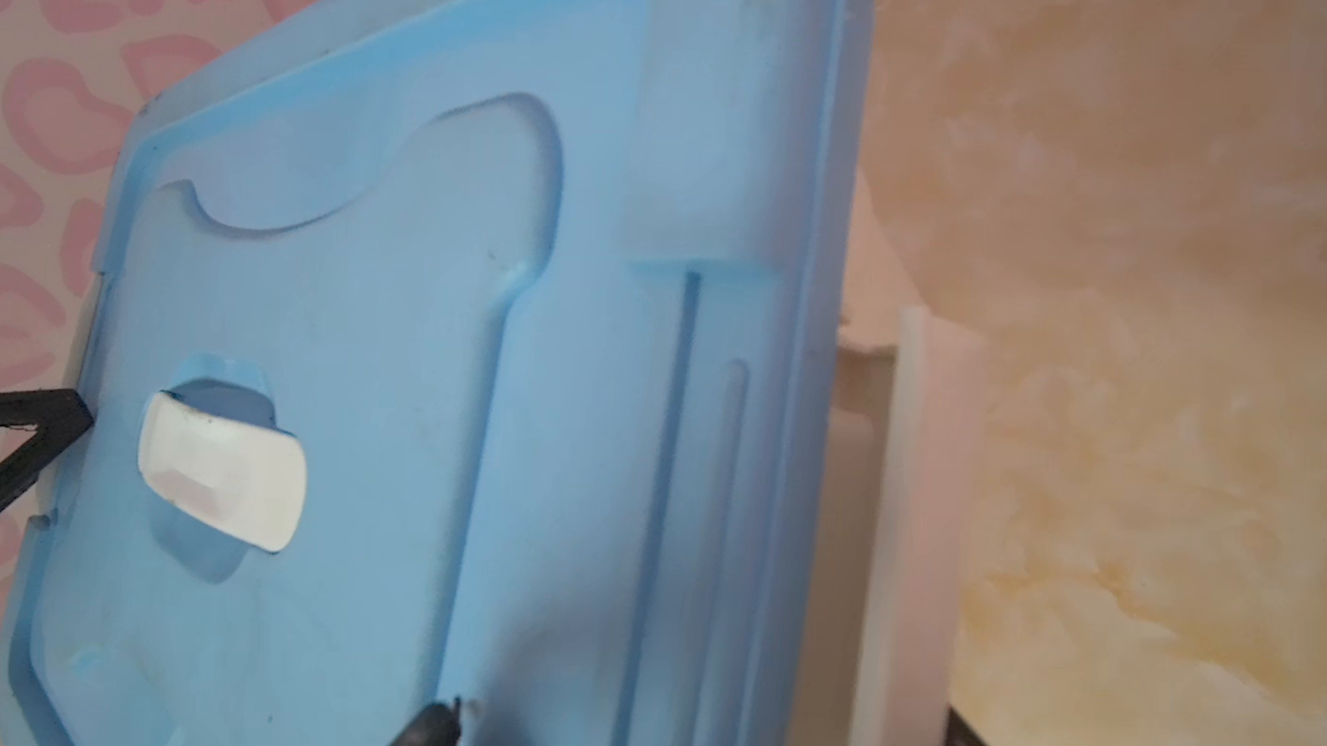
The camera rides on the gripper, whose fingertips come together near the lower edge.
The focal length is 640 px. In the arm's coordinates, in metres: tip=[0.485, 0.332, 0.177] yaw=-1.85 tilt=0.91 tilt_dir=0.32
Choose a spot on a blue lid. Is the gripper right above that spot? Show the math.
Blue lid: pixel (477, 225)
Spot straight below the gripper: (944, 625)
Gap right in the image ≈ -0.031 m
Gap up in the image ≈ 0.080 m
Image right, in the arm's axes = (cos(yaw), sin(yaw)) = (cos(-1.85), sin(-1.85)) = (-0.276, -0.961)
Image up, in the arm's axes = (-sin(yaw), cos(yaw)) = (0.961, -0.276)
Move = gap right · image right + gap up · image up = -0.031 · (-0.276, -0.961) + 0.080 · (0.961, -0.276) = (0.085, 0.008) m
New position = tip + move = (0.485, 0.332) + (0.085, 0.008) = (0.570, 0.340) m
Distance to move = √(0.085² + 0.008²) = 0.085 m
Lined up (within 0.02 m)? 0.085 ≥ 0.02, so no
